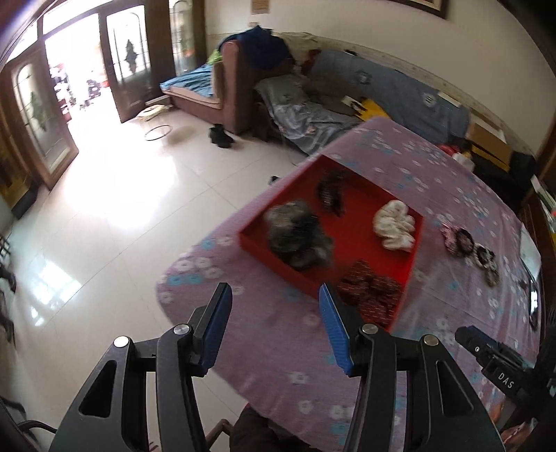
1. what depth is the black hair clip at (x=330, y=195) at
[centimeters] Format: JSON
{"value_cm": 33}
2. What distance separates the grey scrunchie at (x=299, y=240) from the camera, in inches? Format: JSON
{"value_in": 11}
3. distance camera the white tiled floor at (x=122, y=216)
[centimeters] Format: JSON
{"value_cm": 128}
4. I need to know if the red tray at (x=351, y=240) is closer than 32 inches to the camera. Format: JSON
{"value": true}
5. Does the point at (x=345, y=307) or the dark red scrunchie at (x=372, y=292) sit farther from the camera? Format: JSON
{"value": "dark red scrunchie at (x=372, y=292)"}
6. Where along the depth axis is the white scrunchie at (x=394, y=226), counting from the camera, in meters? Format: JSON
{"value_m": 0.31}
